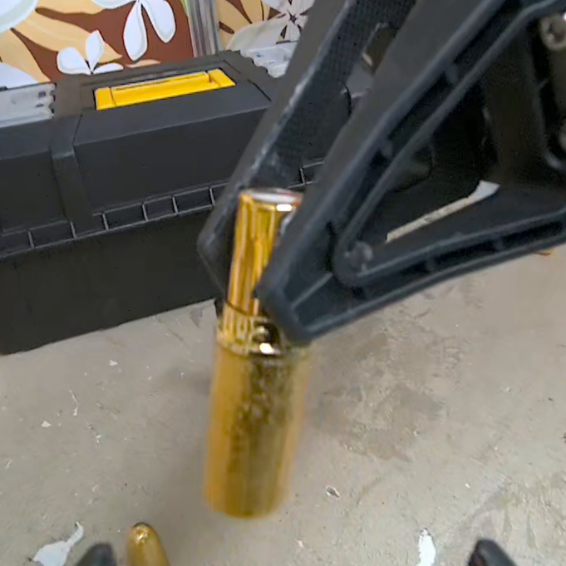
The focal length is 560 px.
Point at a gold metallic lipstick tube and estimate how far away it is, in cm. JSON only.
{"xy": [263, 367], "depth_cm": 10.2}
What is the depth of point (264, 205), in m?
0.10
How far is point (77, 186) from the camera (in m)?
0.45
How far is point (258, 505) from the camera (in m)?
0.11
